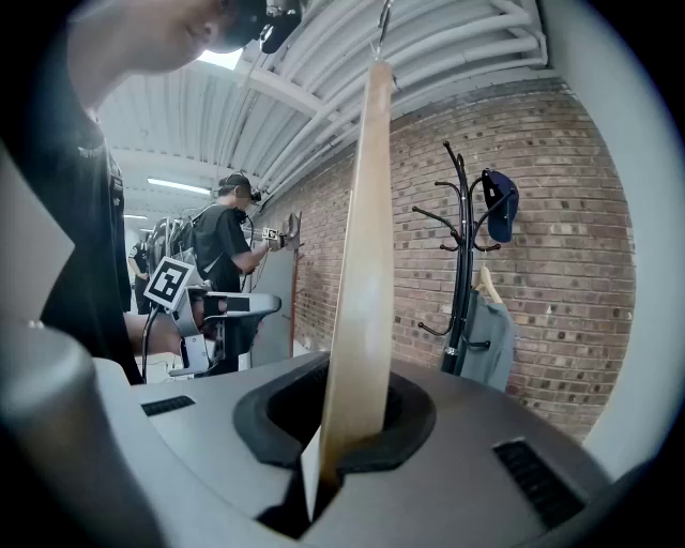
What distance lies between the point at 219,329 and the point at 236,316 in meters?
0.06

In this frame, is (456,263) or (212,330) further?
(456,263)

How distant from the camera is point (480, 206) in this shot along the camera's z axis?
0.65m

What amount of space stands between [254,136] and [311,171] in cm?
93.4

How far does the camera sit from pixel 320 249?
1.61m

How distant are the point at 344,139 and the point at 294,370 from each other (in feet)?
6.51

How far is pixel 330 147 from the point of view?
1399mm

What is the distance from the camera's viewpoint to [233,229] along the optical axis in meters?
0.69

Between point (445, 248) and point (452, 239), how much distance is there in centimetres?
23.6

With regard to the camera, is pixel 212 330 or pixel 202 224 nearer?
pixel 212 330

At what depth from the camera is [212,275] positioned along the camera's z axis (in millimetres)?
722

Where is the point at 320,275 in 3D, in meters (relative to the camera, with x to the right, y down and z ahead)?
(-0.206, 0.042, 1.584)

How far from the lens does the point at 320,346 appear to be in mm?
1526

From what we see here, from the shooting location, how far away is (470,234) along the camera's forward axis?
476mm

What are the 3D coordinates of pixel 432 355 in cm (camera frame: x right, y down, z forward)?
(51.9, 48.0, 78.3)

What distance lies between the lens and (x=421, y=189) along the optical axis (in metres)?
0.89

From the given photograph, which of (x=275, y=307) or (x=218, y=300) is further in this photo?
(x=275, y=307)
